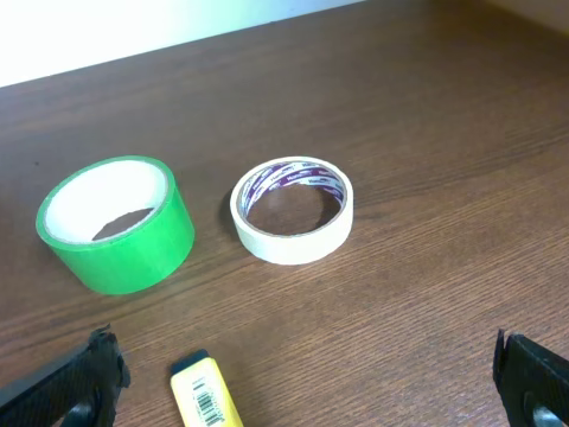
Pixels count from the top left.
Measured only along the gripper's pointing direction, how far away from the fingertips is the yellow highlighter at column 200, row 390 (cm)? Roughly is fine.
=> Approximately 7 cm.
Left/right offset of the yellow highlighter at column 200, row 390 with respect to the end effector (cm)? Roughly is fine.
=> 6 cm left.
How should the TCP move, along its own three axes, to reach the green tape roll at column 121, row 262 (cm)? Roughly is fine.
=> 12 cm left; 6 cm down; 13 cm forward.
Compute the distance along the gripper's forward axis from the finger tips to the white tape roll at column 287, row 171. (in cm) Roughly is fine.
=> Approximately 23 cm.
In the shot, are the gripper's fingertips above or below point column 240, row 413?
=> Above.
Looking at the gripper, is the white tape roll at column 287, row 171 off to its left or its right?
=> Left.
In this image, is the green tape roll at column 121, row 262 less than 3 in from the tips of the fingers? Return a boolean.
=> False
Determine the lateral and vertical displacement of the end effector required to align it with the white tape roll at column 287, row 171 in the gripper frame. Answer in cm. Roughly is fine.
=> 2 cm left; 3 cm down.
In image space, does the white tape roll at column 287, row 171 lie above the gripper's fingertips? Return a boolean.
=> True.
